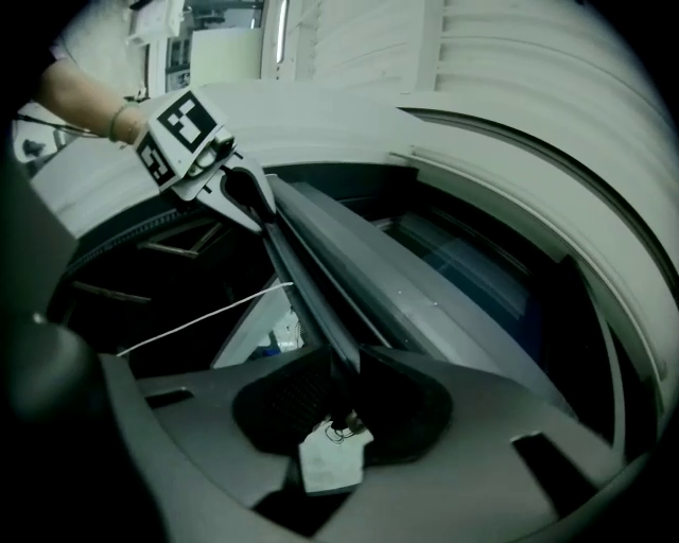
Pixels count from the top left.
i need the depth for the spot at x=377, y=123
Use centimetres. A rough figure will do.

45 centimetres from the camera.

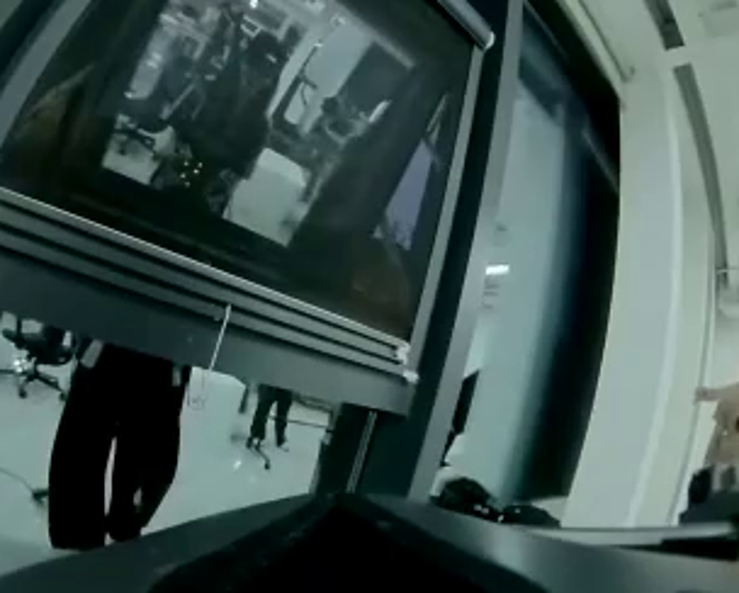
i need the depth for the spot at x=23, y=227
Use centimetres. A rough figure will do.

29 centimetres from the camera.

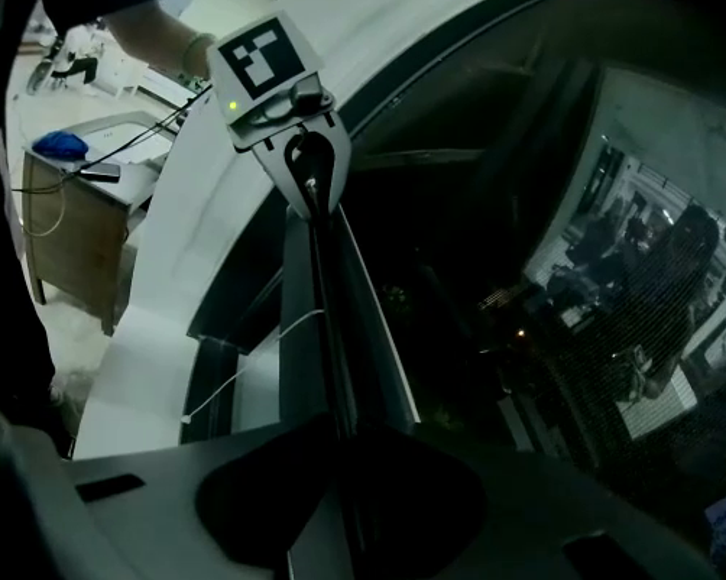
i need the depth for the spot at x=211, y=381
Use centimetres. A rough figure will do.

60 centimetres from the camera.

